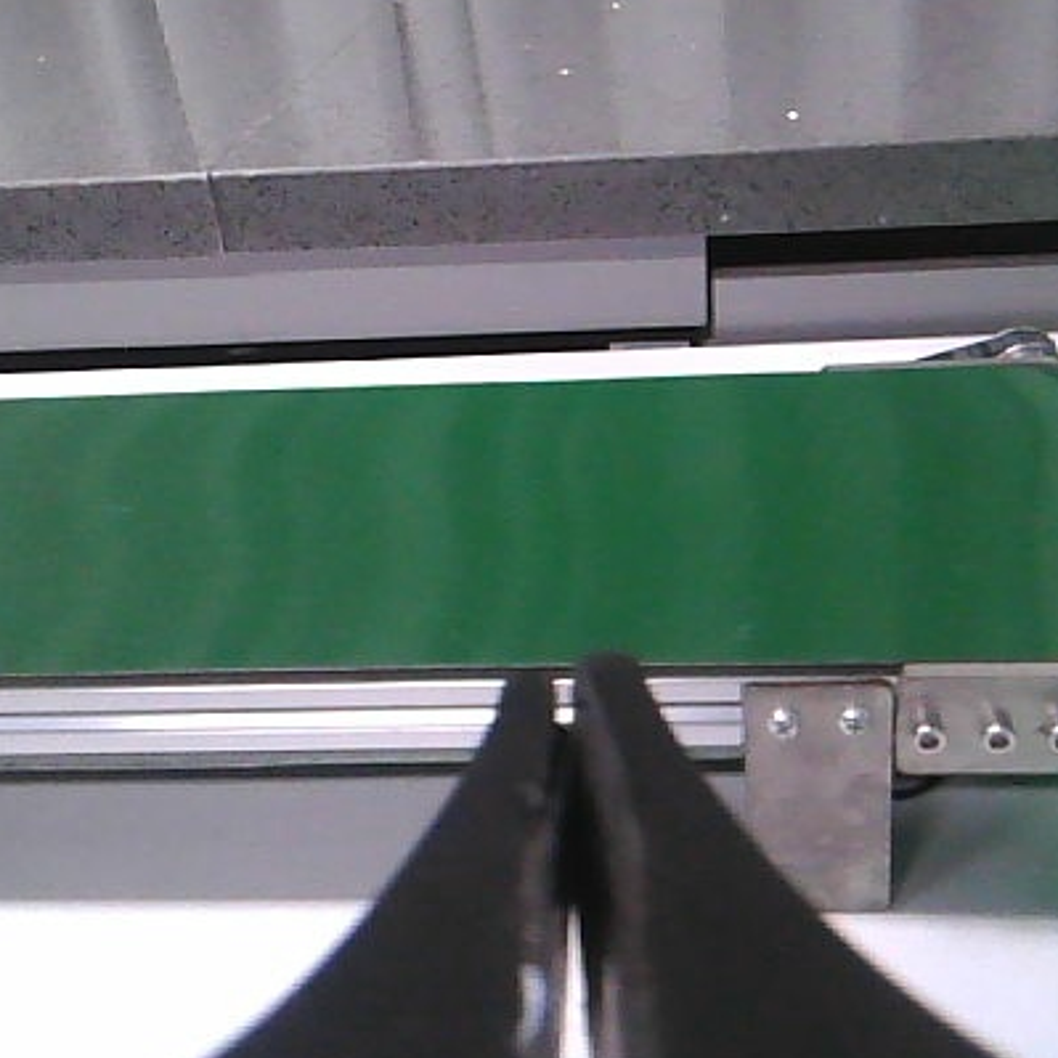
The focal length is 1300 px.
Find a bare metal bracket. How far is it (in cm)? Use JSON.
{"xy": [820, 796], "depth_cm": 30.6}
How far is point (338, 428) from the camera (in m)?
0.414
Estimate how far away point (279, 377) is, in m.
0.616
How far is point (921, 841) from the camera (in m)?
0.340
